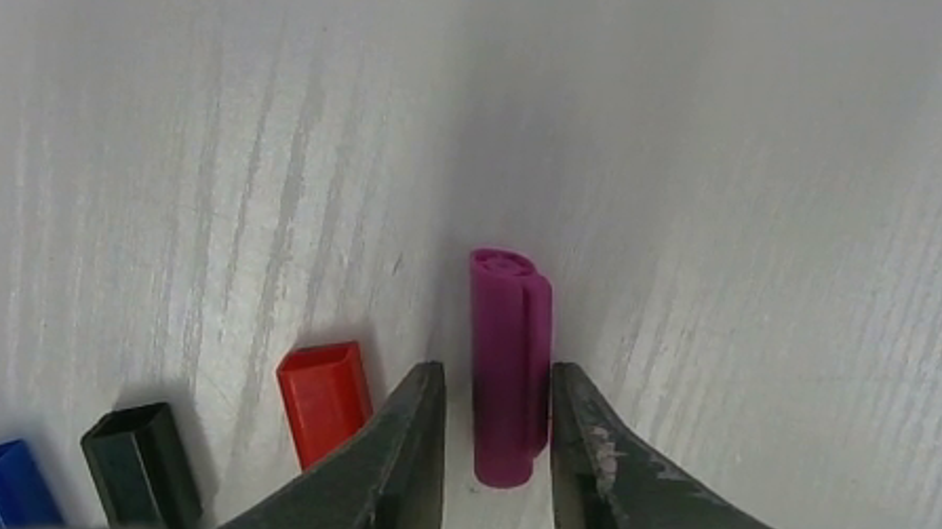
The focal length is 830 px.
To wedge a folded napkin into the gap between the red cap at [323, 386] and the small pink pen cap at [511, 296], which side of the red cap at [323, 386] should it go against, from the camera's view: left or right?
right
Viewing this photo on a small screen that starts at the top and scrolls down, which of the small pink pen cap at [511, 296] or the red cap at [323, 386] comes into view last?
the red cap
